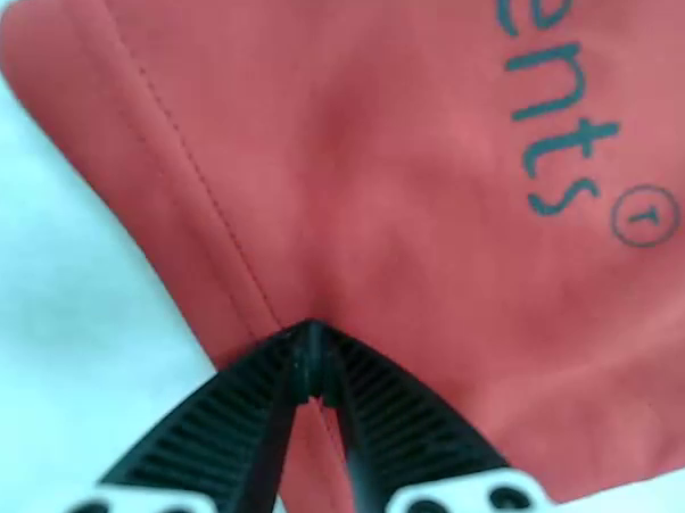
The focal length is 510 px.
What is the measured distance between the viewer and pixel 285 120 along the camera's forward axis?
11.1 cm

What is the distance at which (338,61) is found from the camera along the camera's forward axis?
0.108m

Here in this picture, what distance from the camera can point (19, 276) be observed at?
0.114 m

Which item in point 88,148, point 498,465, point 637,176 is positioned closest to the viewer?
point 498,465

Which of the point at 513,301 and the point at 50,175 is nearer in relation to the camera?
the point at 50,175

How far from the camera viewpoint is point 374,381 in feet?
0.344

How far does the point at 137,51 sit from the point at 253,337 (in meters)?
0.066

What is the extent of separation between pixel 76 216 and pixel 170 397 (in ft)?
0.161

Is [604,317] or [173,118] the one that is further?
[604,317]

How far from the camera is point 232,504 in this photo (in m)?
0.077

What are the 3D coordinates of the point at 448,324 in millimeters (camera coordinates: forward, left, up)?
(131, -27, -17)

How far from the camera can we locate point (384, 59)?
4.27 inches

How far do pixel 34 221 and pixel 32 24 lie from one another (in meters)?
0.039

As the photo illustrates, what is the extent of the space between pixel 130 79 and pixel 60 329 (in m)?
0.060

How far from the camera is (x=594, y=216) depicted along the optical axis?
0.127m

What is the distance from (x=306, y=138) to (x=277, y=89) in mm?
12

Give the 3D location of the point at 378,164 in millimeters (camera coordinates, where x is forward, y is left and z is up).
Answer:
(116, -8, 21)

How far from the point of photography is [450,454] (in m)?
0.085

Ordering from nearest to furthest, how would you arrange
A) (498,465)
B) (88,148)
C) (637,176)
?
(498,465), (88,148), (637,176)

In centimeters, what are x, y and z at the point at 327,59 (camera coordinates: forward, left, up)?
(10.7, 0.3, 4.1)

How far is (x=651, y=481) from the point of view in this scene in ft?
0.484

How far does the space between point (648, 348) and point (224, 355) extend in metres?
0.112

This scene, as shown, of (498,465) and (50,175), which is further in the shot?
(50,175)
